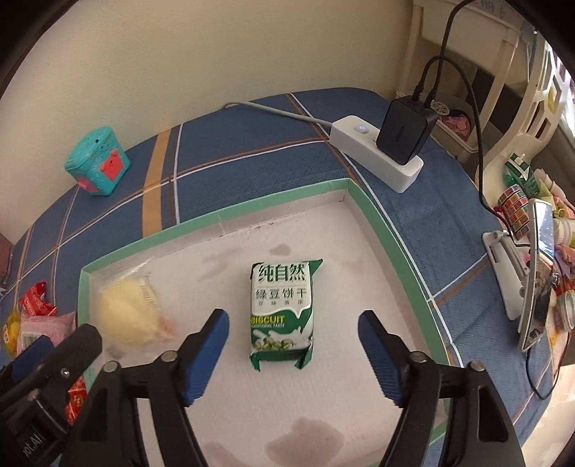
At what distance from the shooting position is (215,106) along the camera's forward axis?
301 mm

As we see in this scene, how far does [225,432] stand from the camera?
121 mm

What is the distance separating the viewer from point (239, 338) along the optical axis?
155mm

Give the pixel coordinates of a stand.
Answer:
[505,275]

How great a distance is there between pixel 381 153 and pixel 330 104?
17.4cm

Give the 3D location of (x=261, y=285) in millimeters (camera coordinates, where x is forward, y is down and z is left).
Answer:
(148, 22, 20)

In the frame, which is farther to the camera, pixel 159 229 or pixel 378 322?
pixel 159 229

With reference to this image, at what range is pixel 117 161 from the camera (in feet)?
0.749

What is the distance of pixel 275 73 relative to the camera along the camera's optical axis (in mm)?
283

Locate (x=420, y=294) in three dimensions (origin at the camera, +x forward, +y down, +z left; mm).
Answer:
(140, 30, -94)

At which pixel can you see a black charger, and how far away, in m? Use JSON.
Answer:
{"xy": [404, 130], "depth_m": 0.166}

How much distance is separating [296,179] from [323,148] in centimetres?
6.6

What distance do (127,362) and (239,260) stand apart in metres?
0.146

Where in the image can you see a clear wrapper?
[125,316]

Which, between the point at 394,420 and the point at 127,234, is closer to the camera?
the point at 394,420

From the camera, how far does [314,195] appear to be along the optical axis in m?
0.192

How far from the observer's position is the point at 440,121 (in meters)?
0.290

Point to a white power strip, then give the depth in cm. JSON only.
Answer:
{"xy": [377, 158], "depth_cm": 21.0}

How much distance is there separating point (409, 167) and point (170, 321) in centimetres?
27.4

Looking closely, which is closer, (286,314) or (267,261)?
(286,314)

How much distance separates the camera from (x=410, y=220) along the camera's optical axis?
202 mm
